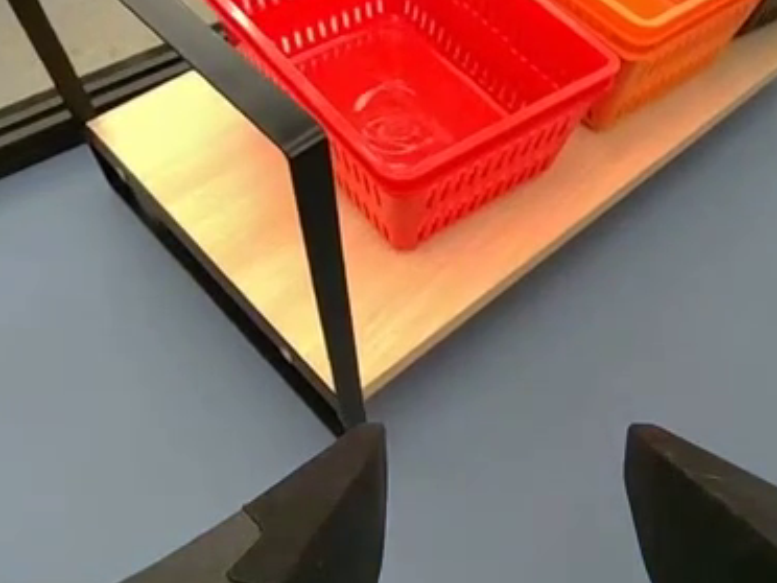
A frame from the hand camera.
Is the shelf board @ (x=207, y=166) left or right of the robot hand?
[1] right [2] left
2
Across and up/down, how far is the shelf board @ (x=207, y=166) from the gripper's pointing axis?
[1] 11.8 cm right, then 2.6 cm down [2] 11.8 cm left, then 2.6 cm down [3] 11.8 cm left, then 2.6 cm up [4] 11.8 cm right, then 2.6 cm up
3
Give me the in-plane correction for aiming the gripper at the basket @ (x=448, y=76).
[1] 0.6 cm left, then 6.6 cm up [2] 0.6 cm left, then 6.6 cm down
1
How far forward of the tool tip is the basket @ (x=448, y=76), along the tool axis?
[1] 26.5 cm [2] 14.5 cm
1
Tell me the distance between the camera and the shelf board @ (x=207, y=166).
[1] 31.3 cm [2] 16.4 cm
1
